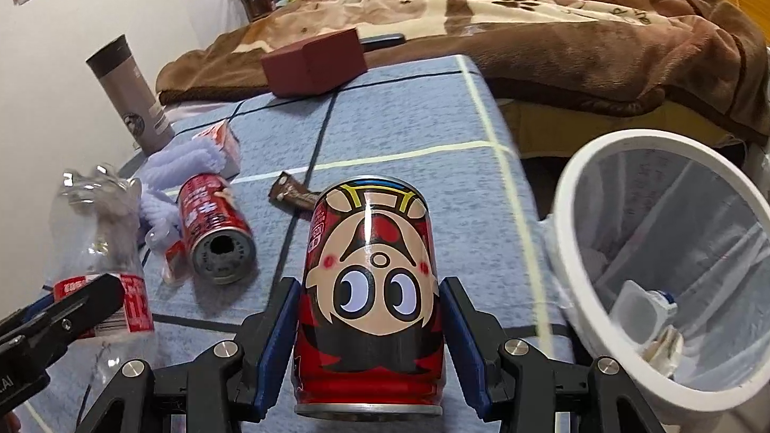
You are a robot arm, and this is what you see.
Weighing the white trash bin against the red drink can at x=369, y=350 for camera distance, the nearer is the red drink can.
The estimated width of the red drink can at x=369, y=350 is 4.3 cm.
